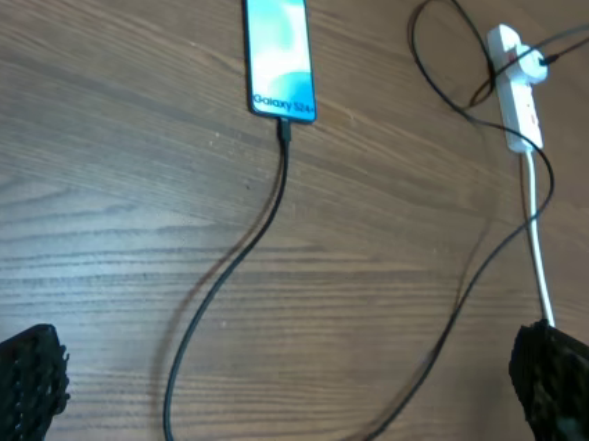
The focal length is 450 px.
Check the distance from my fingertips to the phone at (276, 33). 0.42 m
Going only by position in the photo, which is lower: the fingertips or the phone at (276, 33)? the fingertips
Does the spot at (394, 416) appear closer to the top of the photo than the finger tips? no
